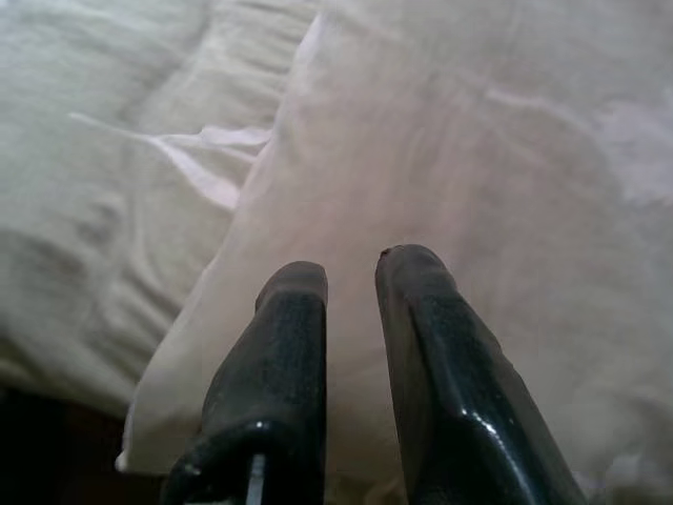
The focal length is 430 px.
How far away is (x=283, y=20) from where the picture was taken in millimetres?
293

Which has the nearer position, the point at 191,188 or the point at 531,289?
the point at 531,289

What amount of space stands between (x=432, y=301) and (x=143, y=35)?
30.1 centimetres

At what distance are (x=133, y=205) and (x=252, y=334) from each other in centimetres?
21.5

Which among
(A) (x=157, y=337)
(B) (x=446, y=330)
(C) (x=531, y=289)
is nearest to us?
(B) (x=446, y=330)

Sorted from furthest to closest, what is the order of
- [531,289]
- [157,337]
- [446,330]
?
1. [157,337]
2. [531,289]
3. [446,330]

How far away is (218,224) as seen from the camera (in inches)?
9.65

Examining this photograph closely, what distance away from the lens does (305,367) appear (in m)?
0.06

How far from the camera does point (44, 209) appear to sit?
24.4 centimetres

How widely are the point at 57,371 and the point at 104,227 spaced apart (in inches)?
3.63

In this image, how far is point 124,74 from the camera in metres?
0.27

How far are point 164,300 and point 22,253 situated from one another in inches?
3.42

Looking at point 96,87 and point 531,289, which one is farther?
point 96,87

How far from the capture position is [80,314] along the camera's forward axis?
0.24m

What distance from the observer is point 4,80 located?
26.5 centimetres

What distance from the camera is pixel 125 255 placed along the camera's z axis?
241 millimetres

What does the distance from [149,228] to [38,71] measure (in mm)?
134

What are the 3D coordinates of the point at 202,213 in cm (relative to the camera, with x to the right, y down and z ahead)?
(-7.7, -2.2, 24.8)

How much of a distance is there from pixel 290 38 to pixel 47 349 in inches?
9.85

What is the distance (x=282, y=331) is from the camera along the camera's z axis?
64 mm

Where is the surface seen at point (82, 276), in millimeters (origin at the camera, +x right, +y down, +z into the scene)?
(-143, 15, 240)

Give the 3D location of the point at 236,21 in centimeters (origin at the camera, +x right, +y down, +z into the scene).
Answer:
(-6.8, -16.0, 29.2)
